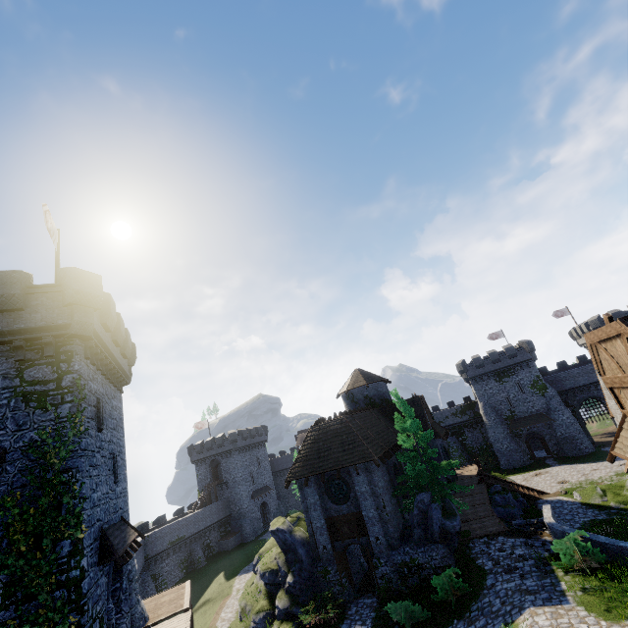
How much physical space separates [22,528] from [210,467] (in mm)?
52000

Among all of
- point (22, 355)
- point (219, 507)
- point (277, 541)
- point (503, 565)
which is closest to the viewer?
point (22, 355)

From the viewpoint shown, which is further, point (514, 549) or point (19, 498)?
point (514, 549)

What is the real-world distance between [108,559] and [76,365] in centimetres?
821

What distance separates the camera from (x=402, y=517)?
22.4 metres

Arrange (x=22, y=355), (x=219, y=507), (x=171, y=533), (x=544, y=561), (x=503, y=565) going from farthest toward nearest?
(x=219, y=507) > (x=171, y=533) > (x=503, y=565) > (x=544, y=561) > (x=22, y=355)

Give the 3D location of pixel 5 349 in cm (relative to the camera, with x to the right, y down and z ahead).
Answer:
(-1308, 152, 1331)

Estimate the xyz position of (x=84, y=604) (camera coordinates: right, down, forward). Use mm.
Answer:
(-8158, 10359, 11180)

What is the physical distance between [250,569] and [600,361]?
140 ft

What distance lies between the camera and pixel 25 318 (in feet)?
44.7

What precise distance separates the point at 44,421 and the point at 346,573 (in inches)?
770

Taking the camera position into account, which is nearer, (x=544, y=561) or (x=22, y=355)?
(x=22, y=355)

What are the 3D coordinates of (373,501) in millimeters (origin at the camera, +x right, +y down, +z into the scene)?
(3864, 12231, 20438)

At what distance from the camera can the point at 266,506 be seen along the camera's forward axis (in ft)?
191

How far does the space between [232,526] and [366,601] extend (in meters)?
42.1

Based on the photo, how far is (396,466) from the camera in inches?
1024

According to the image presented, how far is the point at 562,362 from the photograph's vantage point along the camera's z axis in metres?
53.8

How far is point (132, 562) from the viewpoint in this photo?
18.1m

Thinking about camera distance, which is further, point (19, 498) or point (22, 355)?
point (22, 355)

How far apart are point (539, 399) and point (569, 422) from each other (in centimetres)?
448

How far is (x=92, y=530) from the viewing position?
12.9 m

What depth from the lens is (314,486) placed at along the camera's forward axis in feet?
72.9

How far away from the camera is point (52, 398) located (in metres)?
13.1
